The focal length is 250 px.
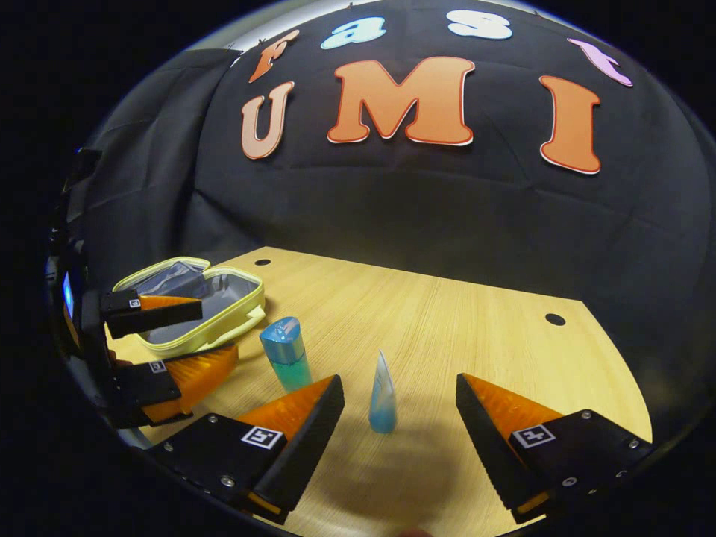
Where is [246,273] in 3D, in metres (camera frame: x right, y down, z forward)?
(-0.240, 0.010, 0.472)

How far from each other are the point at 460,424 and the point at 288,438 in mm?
245

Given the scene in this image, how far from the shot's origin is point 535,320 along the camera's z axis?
1.311 feet

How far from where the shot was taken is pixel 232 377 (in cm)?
28.7

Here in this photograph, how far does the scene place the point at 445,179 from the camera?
0.472 meters

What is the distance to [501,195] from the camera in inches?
16.89

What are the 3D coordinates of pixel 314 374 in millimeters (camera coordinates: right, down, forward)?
(-69, 173, 313)

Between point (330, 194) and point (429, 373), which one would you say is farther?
point (330, 194)

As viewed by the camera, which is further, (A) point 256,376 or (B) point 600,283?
(B) point 600,283

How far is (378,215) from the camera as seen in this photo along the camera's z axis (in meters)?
0.598

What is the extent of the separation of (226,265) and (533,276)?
3.035 feet

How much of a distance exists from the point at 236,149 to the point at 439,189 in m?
0.753

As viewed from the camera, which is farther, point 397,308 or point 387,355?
point 397,308

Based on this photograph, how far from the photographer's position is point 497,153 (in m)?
0.384

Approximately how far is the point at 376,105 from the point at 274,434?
64.4 centimetres

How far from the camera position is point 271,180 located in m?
0.696

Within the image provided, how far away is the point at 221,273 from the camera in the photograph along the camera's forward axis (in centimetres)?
50.6

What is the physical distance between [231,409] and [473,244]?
0.606 meters

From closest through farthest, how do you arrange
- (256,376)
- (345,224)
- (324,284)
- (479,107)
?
(256,376) < (479,107) < (324,284) < (345,224)

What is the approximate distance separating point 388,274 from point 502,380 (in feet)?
1.400

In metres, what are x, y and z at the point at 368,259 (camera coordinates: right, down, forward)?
(0.031, -0.030, 0.687)

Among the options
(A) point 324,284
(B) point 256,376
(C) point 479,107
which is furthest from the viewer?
(A) point 324,284

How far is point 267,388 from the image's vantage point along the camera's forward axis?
0.278 m
